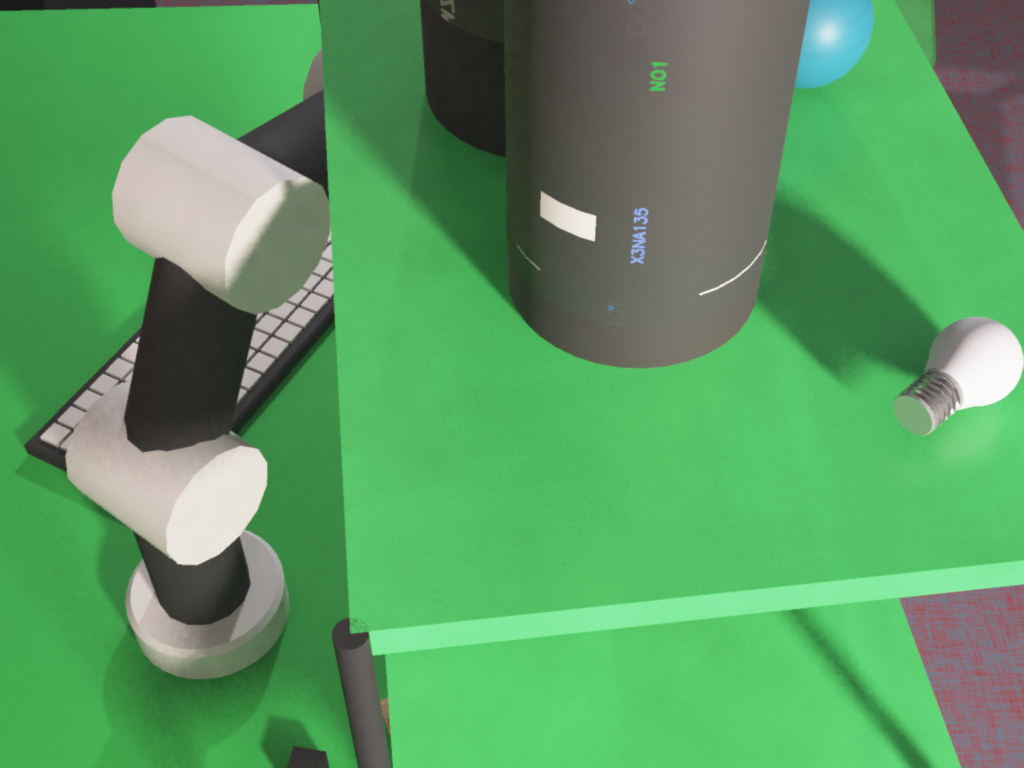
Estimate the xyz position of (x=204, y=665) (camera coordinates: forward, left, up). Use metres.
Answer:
(0.886, 0.201, -0.184)

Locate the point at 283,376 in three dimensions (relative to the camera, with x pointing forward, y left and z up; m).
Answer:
(1.077, 0.182, 0.006)

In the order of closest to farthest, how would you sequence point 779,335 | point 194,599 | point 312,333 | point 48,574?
1. point 779,335
2. point 194,599
3. point 48,574
4. point 312,333

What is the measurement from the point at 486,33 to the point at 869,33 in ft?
0.392

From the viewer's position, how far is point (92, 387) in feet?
3.462

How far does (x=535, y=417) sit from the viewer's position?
33.6 cm

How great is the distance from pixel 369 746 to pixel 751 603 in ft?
0.322

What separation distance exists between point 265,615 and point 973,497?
0.650m

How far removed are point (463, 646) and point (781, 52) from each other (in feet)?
0.911

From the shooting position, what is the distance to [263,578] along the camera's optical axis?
36.01 inches

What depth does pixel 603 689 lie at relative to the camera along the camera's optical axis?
485 mm

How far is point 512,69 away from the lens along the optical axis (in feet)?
1.005

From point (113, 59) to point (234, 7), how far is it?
144 millimetres

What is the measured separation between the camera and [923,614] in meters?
1.843

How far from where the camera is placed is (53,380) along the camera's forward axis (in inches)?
42.65

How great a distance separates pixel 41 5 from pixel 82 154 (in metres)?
0.653

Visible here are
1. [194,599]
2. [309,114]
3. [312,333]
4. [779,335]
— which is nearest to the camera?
[779,335]

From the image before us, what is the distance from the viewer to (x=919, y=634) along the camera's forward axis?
182.3 centimetres

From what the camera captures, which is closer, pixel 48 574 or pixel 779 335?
pixel 779 335

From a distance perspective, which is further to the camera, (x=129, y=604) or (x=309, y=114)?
(x=129, y=604)

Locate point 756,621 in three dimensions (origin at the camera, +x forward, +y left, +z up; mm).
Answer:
(504, -91, -88)

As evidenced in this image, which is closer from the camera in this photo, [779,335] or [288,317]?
[779,335]

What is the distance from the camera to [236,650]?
88.6 centimetres
